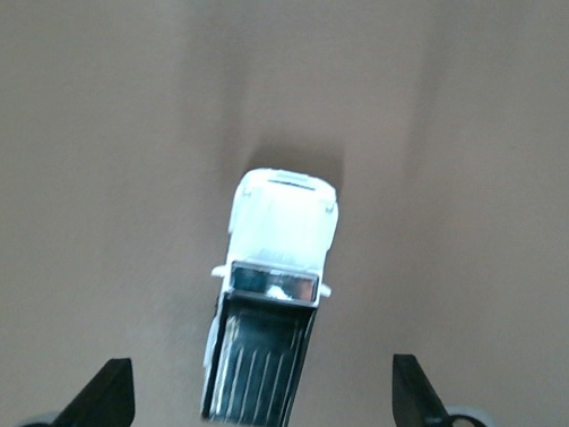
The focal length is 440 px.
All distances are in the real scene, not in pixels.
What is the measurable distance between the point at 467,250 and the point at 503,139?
0.206 ft

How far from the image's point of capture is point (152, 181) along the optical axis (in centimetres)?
22.8

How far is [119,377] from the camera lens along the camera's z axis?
14.1 centimetres

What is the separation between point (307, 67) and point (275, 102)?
2.3cm

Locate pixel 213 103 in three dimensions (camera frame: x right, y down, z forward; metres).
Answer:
(-0.035, -0.054, 0.216)

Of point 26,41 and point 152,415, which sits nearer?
point 26,41

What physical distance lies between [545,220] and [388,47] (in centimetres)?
12.9

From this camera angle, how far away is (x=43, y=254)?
23.9 cm

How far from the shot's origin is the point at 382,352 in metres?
0.261

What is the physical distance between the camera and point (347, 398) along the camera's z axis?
0.270m

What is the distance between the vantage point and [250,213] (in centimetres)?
20.1

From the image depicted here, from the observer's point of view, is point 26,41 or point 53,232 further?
point 53,232

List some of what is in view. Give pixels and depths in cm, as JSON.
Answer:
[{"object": "jeep", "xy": [273, 298], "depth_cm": 19.7}]

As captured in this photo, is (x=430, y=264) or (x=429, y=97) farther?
(x=430, y=264)

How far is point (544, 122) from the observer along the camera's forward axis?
221 mm

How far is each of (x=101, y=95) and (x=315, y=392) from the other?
20.6 cm

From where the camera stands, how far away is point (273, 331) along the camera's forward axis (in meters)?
0.200

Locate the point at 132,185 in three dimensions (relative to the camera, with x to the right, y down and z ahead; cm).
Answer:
(-7.8, -1.5, 22.8)
